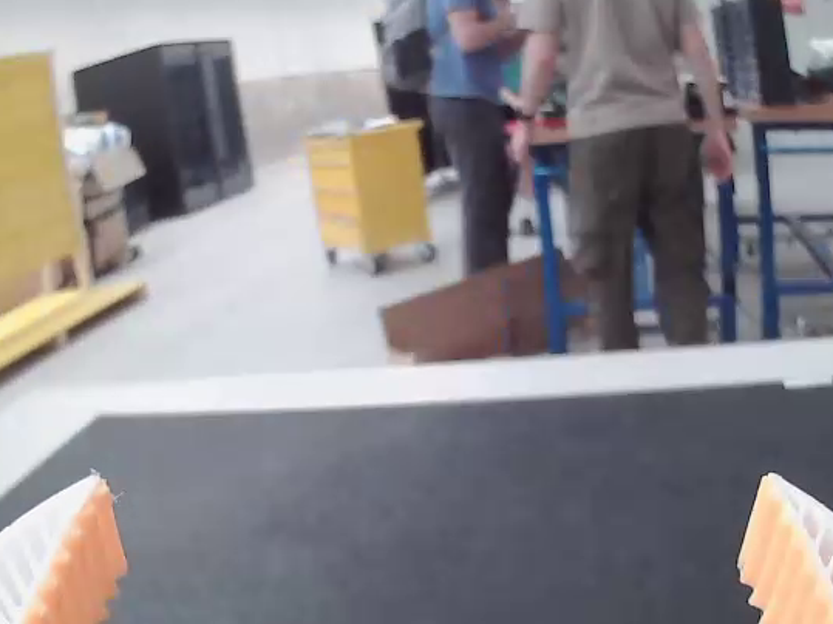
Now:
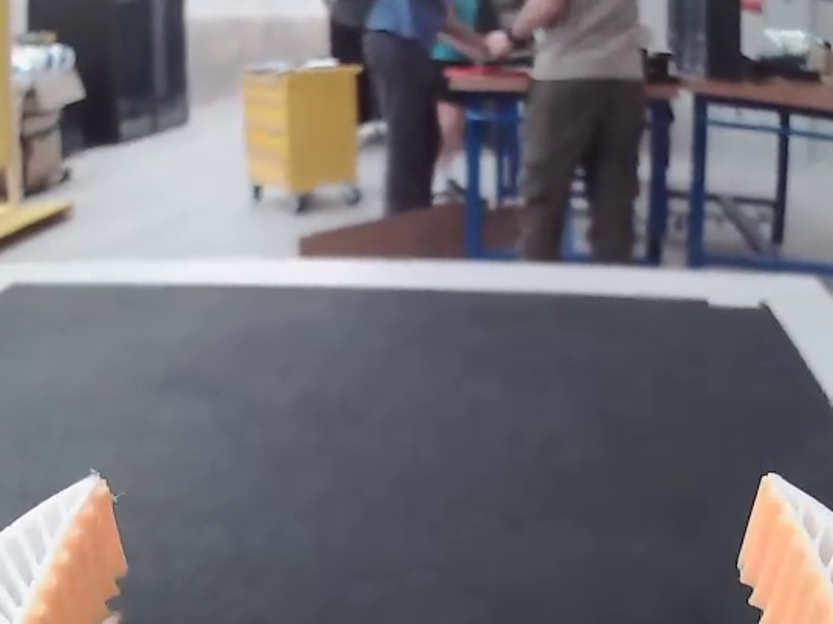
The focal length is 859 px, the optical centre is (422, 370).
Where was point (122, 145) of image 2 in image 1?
[190, 216]
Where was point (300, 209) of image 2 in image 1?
[377, 271]
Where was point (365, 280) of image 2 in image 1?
[449, 391]
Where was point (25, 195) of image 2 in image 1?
[96, 277]
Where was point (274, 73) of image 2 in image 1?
[335, 136]
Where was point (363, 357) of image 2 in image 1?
[455, 488]
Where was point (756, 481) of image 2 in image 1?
out of view
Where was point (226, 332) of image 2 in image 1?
[318, 467]
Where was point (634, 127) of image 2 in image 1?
[697, 170]
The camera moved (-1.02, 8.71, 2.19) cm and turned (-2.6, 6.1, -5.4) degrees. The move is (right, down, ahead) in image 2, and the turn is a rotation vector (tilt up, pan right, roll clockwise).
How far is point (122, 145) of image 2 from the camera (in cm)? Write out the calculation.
Same point in image 1: (190, 216)
Lens distortion: too large to triangulate
Depth by eye: about 707.8 cm
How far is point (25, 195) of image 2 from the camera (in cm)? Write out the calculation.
Same point in image 1: (96, 277)
Lens distortion: too large to triangulate
Depth by eye: about 556.7 cm
